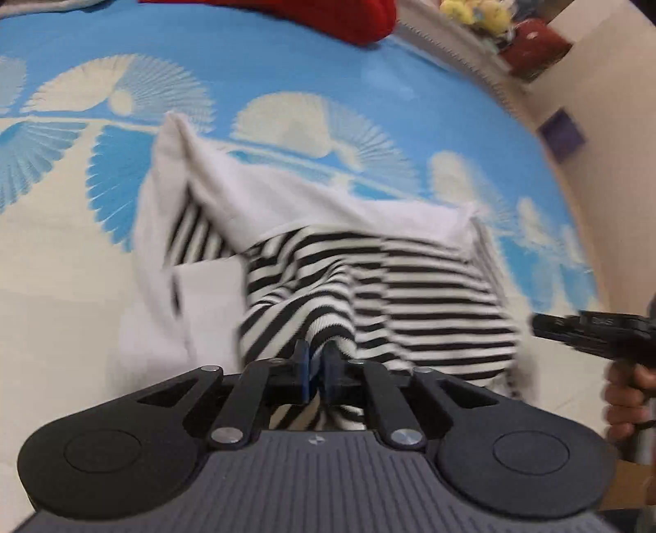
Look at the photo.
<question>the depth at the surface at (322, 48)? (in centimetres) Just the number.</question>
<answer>48.3</answer>
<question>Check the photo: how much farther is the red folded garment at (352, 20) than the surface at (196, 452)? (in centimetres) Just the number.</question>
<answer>43.0</answer>
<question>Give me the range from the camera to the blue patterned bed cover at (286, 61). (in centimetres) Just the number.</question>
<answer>41.4</answer>
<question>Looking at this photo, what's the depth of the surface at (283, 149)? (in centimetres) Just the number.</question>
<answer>33.4</answer>
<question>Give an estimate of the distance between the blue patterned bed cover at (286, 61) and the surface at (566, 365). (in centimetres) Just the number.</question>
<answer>81.0</answer>
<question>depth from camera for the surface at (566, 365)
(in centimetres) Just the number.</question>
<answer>47.9</answer>
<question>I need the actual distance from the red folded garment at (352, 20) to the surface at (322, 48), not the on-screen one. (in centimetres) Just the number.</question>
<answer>11.4</answer>
